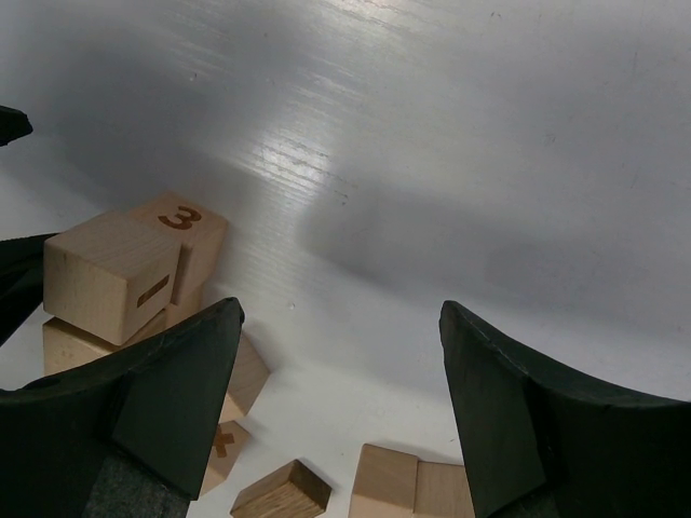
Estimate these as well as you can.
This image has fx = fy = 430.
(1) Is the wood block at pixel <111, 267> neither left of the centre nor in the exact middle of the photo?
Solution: no
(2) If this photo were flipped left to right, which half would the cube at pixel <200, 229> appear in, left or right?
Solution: right
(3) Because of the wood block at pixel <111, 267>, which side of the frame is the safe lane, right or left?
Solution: right
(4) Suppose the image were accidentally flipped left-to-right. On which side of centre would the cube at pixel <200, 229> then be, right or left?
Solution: right
